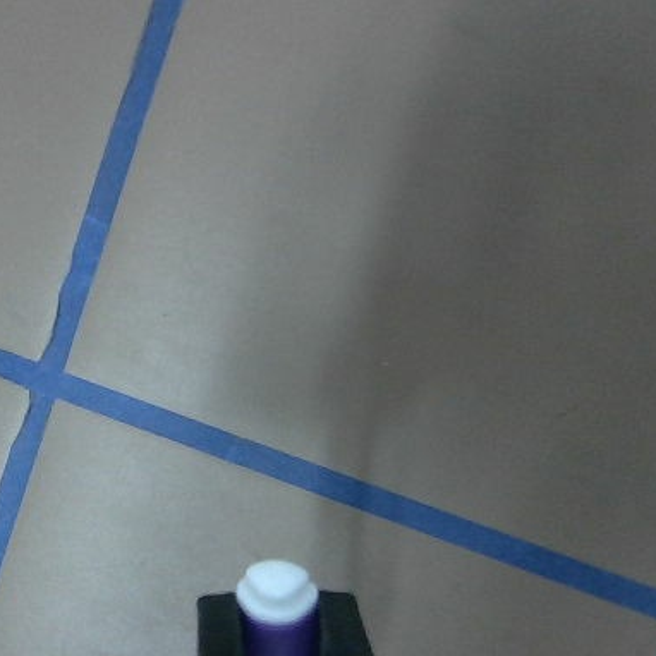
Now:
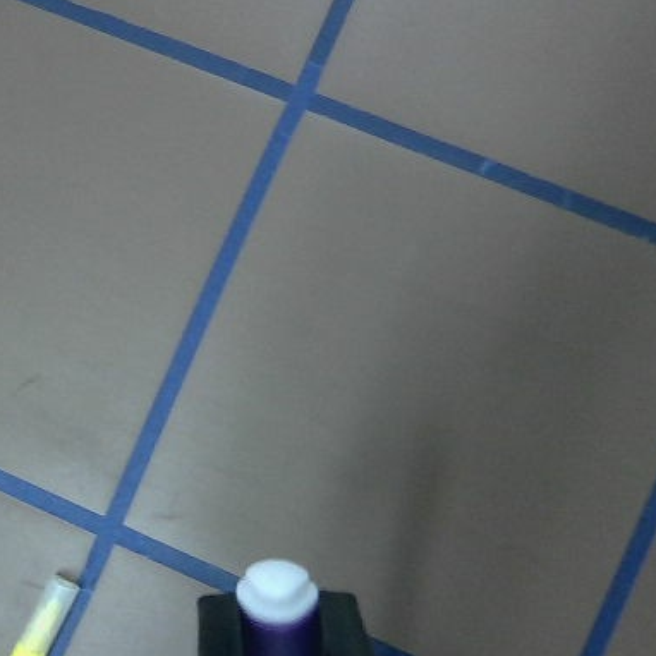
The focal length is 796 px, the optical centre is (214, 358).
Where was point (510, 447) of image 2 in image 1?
out of view
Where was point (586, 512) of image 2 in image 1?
out of view
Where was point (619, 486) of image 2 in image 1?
out of view
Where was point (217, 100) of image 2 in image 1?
out of view
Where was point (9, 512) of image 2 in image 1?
[544, 600]
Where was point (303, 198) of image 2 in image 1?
out of view
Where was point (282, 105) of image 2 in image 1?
out of view
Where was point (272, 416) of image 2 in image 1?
out of view
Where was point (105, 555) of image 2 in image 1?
out of view
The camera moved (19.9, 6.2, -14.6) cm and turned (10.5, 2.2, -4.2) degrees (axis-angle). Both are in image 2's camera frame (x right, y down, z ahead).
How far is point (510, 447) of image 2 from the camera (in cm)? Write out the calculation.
Match in image 1: out of view, so can't triangulate
Depth by eye ~ 38.7 cm
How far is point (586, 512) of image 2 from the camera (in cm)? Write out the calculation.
Match in image 1: out of view, so can't triangulate
Depth by eye ~ 38.2 cm
